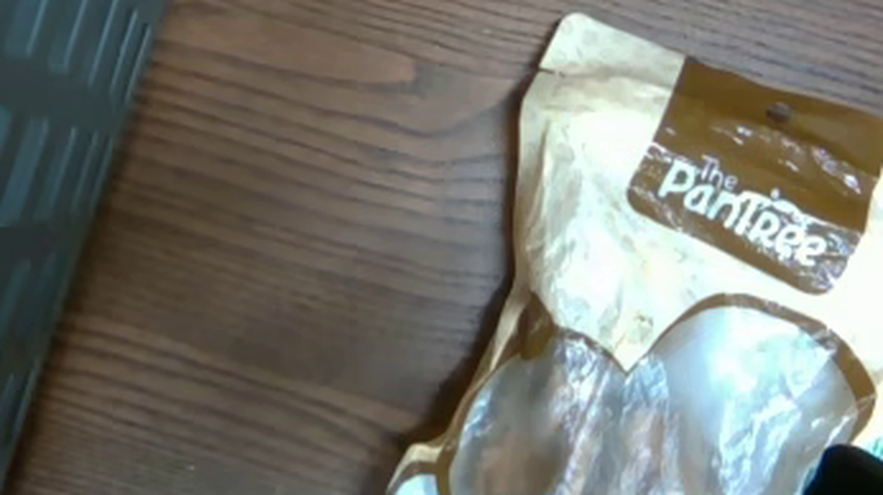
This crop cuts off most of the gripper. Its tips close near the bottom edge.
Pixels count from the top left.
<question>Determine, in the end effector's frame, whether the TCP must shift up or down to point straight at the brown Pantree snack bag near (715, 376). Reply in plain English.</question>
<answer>To aim directly at the brown Pantree snack bag near (715, 376), the end effector must shift, in its own frame, down.</answer>
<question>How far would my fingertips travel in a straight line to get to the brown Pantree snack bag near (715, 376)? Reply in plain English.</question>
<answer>The distance separating the brown Pantree snack bag near (715, 376) from the fingertips is 20.3 cm.</answer>
